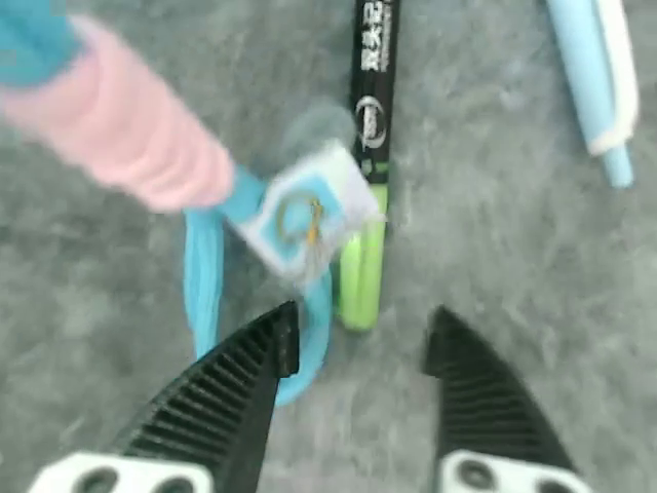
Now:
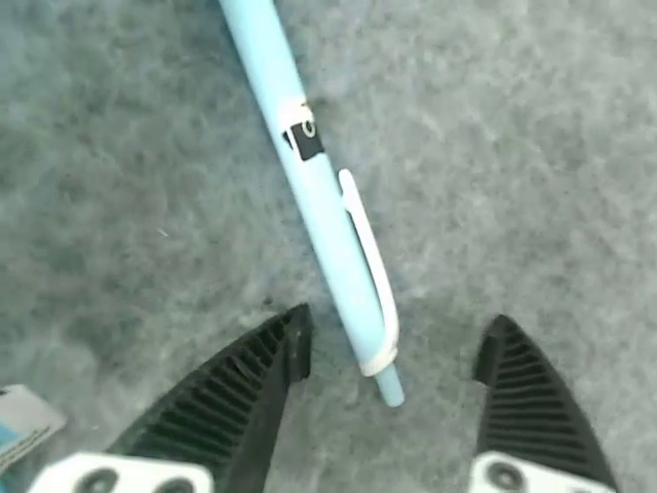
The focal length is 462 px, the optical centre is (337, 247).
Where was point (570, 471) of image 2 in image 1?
on the gripper
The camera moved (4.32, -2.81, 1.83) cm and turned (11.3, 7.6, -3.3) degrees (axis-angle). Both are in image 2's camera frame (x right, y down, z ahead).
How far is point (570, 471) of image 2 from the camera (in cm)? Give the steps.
Same point in image 1: it moves with the camera, so can't triangulate
Estimated depth ≈ 7.9 cm
